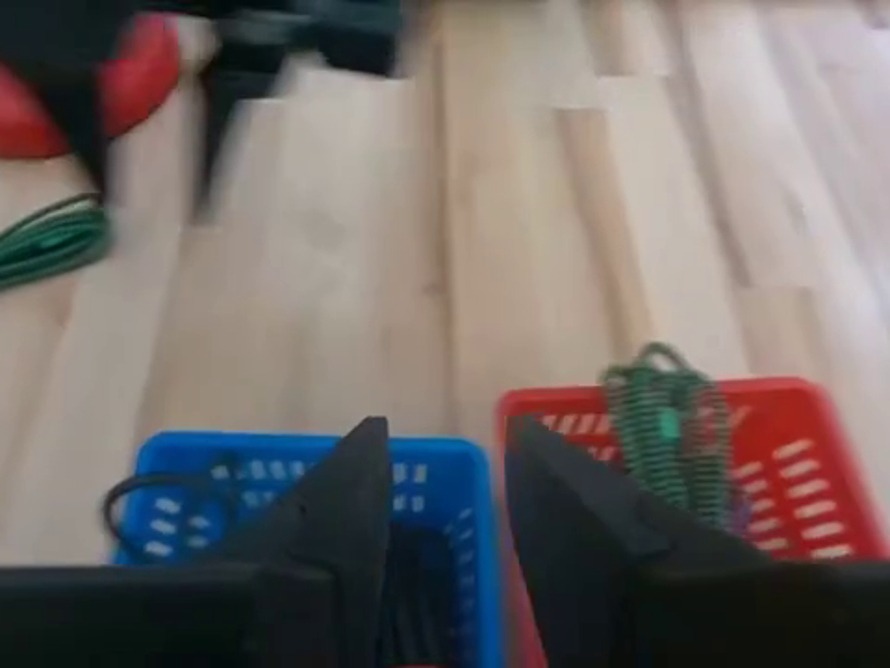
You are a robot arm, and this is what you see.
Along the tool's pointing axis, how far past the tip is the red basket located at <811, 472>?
78 mm
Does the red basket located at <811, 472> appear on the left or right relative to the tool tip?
Right
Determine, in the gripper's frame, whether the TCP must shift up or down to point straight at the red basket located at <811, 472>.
Down
